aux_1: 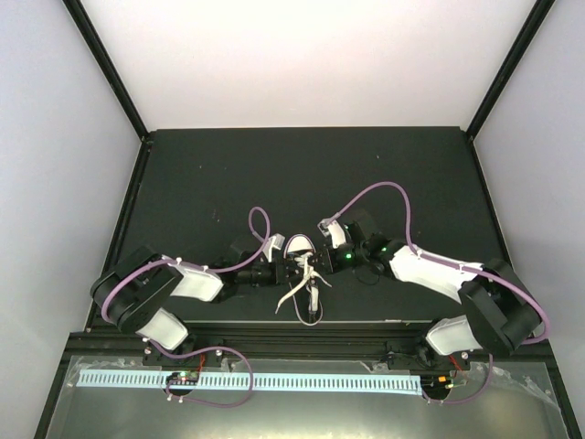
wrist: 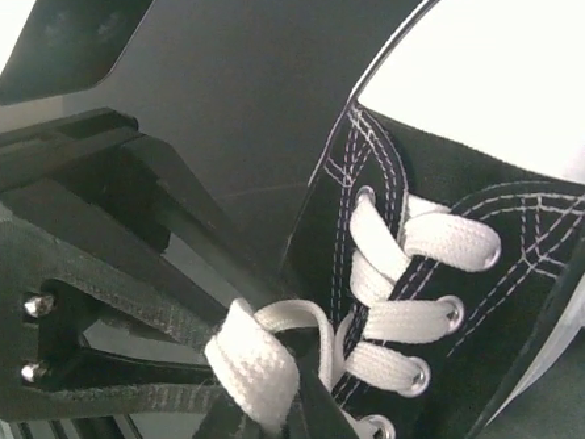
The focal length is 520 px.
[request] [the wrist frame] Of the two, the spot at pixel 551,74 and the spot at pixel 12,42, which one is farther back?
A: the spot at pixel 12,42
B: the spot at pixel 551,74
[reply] B
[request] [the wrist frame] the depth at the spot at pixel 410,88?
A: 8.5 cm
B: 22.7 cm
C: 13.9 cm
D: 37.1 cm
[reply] C
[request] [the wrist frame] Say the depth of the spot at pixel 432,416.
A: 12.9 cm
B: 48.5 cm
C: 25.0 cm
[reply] A
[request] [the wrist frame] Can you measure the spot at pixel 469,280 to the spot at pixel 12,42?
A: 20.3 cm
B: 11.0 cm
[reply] B
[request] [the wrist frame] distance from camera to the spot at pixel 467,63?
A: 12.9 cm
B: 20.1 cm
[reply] A
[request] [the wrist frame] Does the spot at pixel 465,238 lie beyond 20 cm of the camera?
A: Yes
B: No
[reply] B
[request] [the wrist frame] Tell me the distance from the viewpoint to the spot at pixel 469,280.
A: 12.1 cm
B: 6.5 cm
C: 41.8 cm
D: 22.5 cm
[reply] A
